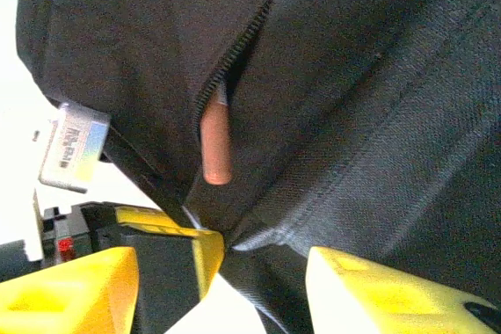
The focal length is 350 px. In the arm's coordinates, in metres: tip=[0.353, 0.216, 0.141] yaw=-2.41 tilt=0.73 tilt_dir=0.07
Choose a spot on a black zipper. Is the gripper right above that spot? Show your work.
Black zipper: pixel (211, 83)
Going straight down, the gripper lands at: (317, 211)
Error right in the picture ≈ -0.030 m
Error up in the picture ≈ 0.055 m
Picture right, in the arm's axes = (cos(yaw), sin(yaw)) = (cos(-2.41), sin(-2.41)) = (-0.744, -0.668)
Picture up, in the arm's axes = (-sin(yaw), cos(yaw)) = (0.668, -0.744)
Move = error right × picture right + error up × picture up = -0.030 × (-0.744, -0.668) + 0.055 × (0.668, -0.744) = (0.059, -0.021) m
New position = tip + move = (0.353, 0.216) + (0.059, -0.021) = (0.412, 0.195) m
Length of the move = √(0.059² + (-0.021)²) = 0.063 m
Lined up (within 0.02 m)? 0.063 ≥ 0.02, so no
